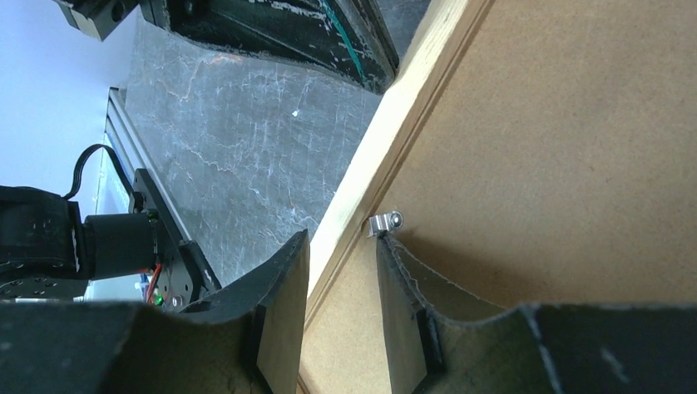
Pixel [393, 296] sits 9.6 cm from the camera.
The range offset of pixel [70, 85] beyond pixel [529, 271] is 40.8 cm.
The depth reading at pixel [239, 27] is 12.7 cm.
